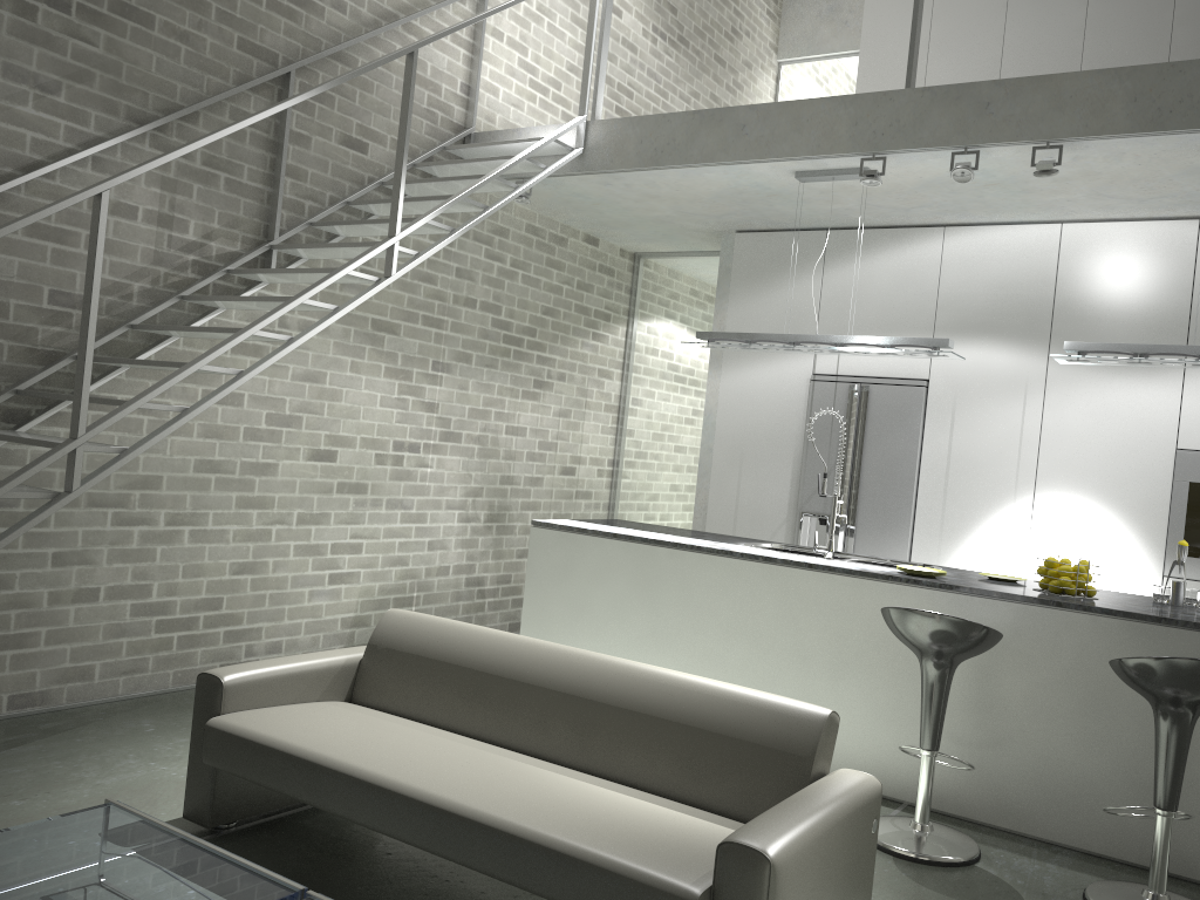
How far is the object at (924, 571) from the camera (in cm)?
470.0
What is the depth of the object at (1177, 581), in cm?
449.9
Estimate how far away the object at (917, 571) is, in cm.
470.0
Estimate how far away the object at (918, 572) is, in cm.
470.0
